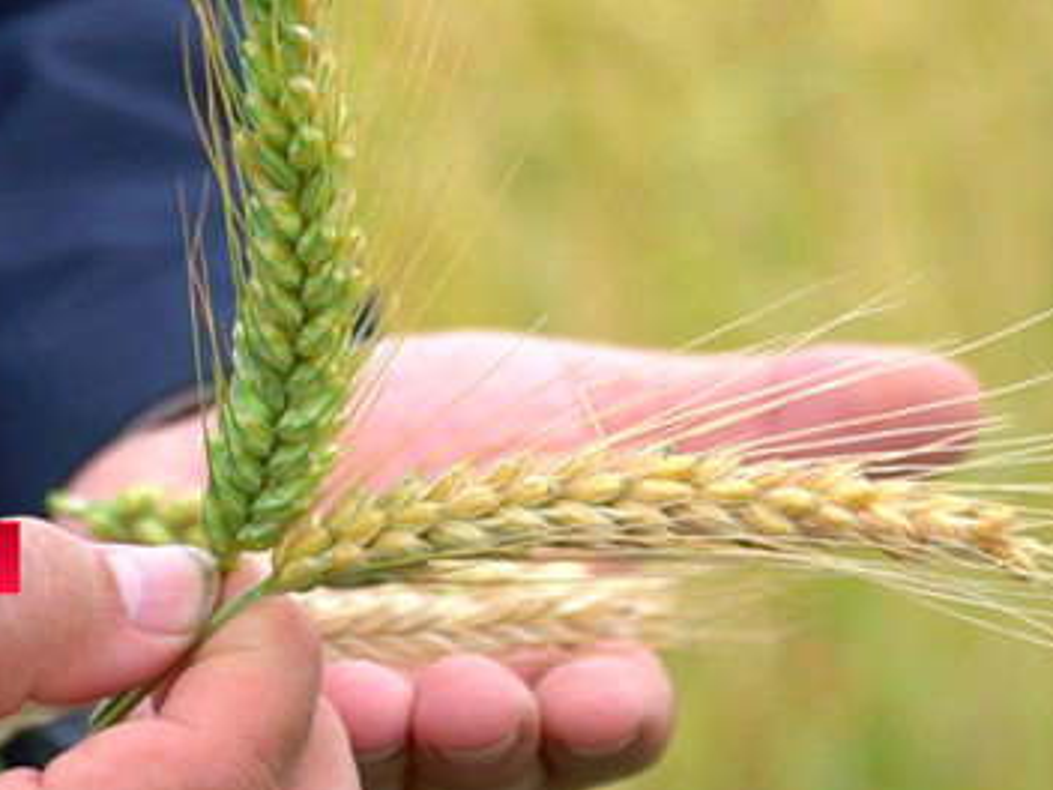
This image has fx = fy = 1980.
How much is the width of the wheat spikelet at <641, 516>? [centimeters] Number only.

1.6

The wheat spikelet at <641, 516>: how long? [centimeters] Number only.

11.3

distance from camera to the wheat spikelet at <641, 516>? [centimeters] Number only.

30.2

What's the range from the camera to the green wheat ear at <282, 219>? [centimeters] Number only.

29.9

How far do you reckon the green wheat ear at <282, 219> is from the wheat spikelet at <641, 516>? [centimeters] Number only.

7.1

